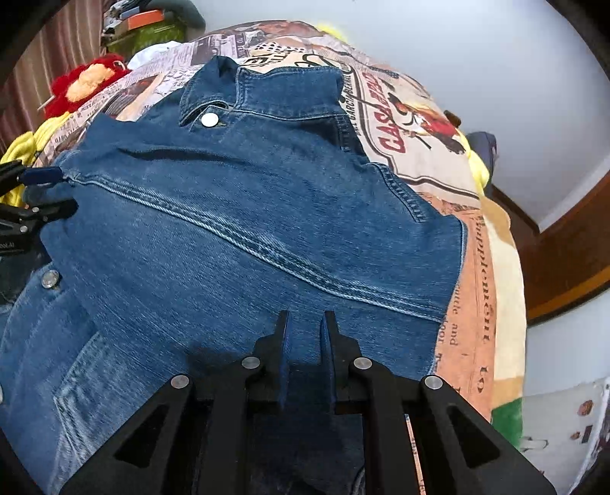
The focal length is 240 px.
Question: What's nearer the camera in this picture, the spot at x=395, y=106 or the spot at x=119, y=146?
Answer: The spot at x=119, y=146, it seems.

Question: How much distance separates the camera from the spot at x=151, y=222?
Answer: The depth is 131 millimetres.

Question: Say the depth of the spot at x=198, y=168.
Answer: It's about 159 millimetres away.

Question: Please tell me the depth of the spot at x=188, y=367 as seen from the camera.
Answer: About 101 millimetres.

